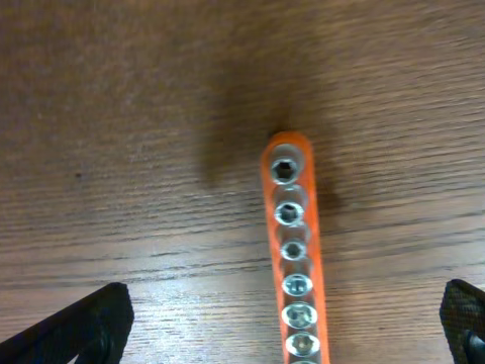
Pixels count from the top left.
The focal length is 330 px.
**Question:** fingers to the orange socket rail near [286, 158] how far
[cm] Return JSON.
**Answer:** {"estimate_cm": 4.1}

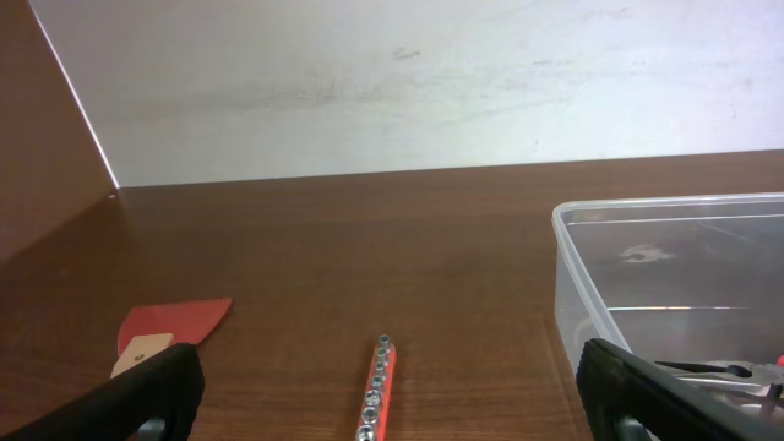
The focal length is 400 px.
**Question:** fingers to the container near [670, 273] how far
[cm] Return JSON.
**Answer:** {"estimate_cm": 31.5}

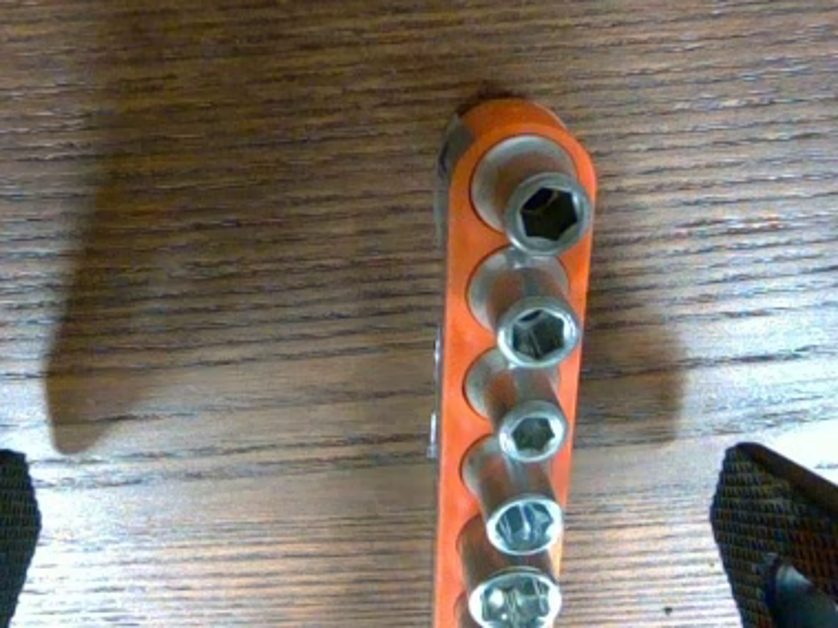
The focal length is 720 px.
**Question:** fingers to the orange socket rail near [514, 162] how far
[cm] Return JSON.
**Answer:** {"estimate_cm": 4.9}

